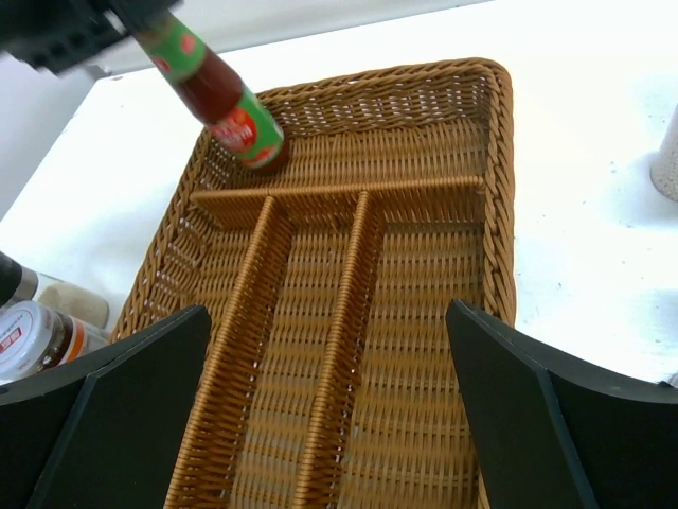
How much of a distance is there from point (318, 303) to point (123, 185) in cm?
35.5

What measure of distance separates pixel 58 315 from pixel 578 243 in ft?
1.329

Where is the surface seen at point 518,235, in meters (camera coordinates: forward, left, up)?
(0.319, -0.137, 0.017)

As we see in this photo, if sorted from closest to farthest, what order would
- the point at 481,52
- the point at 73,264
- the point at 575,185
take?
the point at 575,185, the point at 481,52, the point at 73,264

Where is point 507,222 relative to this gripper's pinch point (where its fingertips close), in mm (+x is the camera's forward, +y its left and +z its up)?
(109, -109, 42)

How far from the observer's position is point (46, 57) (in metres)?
0.247

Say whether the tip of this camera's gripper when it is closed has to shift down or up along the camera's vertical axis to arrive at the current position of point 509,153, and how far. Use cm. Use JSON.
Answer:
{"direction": "up", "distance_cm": 9.1}

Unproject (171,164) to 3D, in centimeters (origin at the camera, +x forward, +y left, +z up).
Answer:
(52.2, 21.4, 11.7)

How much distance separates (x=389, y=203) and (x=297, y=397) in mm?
163

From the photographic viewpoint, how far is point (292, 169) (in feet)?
1.392

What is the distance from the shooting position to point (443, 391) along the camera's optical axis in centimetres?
27.7

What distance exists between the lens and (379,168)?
0.387 metres

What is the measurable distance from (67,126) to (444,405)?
0.730 m

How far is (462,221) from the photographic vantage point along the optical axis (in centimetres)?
32.6

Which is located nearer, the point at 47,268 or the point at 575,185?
the point at 575,185

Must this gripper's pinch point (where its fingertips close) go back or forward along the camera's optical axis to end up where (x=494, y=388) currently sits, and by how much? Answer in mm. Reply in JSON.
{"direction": "back", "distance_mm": 48}

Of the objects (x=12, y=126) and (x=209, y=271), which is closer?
(x=209, y=271)

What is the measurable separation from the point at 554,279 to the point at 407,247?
110mm

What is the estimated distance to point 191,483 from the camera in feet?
0.856

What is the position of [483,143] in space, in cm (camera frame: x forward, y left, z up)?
(35.5, -12.2, 9.8)

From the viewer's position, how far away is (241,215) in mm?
383

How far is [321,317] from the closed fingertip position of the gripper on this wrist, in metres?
0.186

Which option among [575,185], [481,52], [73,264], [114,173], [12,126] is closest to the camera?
[575,185]

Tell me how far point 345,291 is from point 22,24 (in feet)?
0.761

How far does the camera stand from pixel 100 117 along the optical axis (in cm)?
65.2

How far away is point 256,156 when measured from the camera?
15.22 inches

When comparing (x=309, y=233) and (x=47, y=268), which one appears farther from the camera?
(x=47, y=268)
